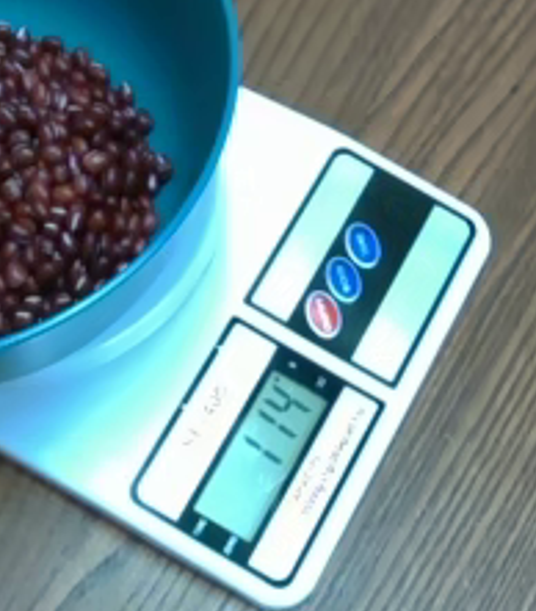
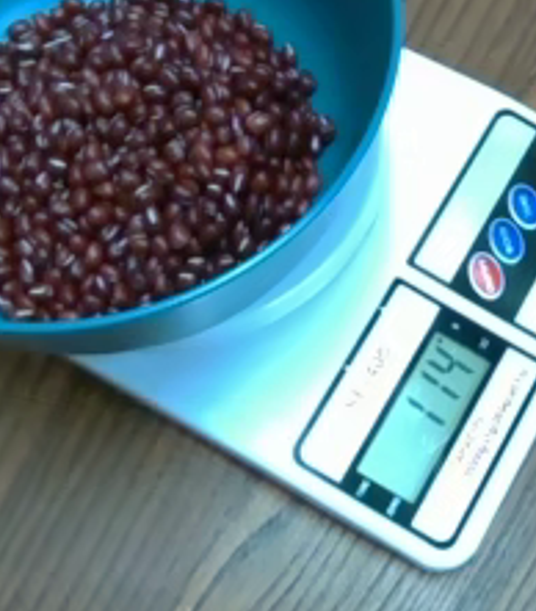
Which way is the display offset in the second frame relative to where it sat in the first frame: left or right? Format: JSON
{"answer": "right"}
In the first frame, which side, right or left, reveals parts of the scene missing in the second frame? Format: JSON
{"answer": "right"}
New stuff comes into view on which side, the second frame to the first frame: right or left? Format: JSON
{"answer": "right"}
